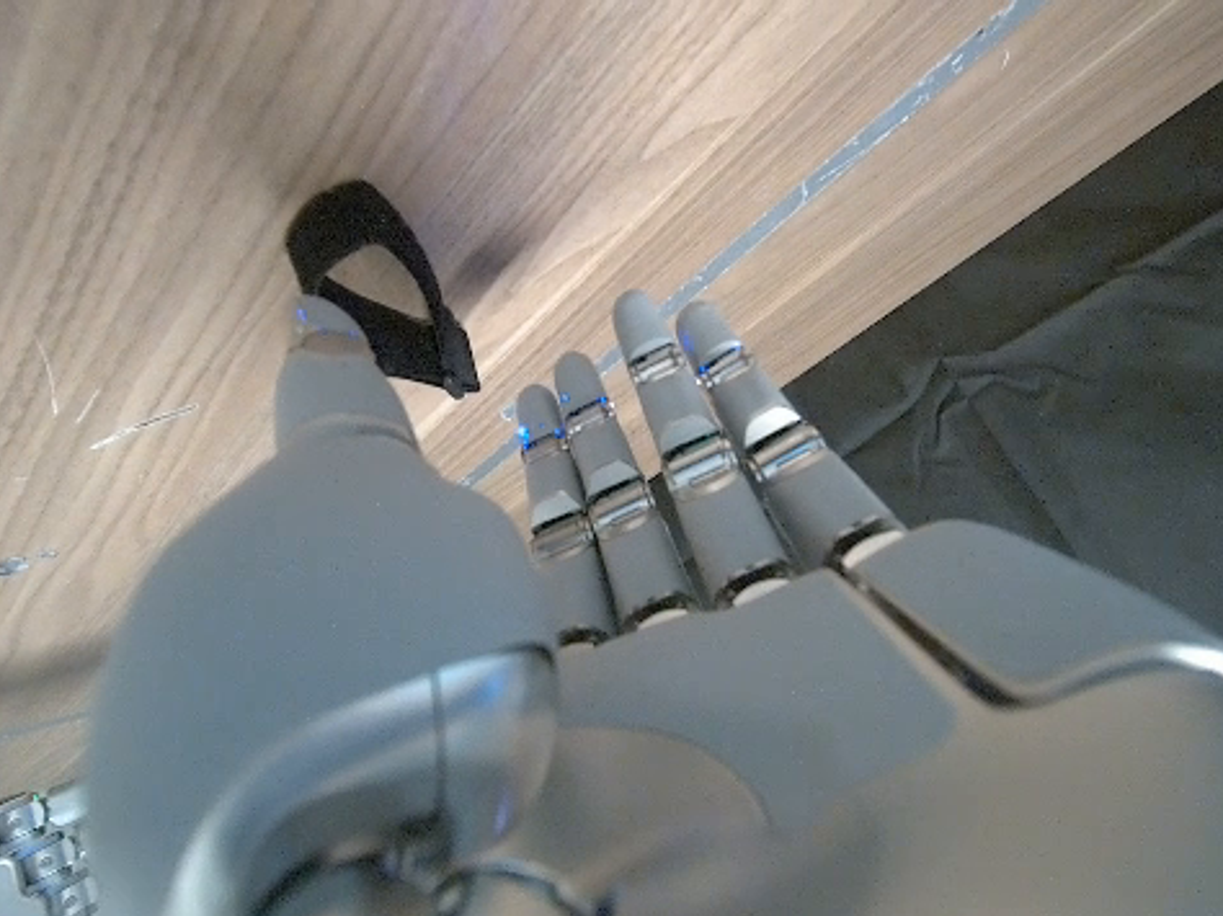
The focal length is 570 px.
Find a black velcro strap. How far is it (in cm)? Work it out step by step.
Location: (352, 220)
Opposite edges: (323, 192), (419, 380)
Apparent span = sqrt((419 - 323)^2 + (380 - 192)^2) = 211 px
True span ≈ 6.6 cm
Distance = focal length * true span / apparent span = 570 * 6.6 / 211 = 17.8 cm
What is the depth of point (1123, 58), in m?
0.306
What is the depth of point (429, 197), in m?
0.184
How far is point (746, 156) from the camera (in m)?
0.237
